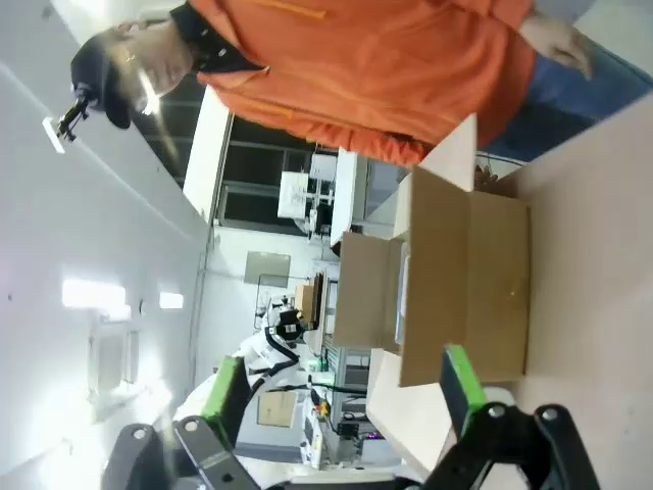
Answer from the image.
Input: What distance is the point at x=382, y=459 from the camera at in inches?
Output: 88.4 inches
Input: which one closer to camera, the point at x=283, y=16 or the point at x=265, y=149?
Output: the point at x=283, y=16
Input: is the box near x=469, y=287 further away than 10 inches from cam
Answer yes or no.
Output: yes
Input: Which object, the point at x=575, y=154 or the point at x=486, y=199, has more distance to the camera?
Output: the point at x=486, y=199
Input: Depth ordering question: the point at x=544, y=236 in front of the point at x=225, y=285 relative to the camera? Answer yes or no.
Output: yes
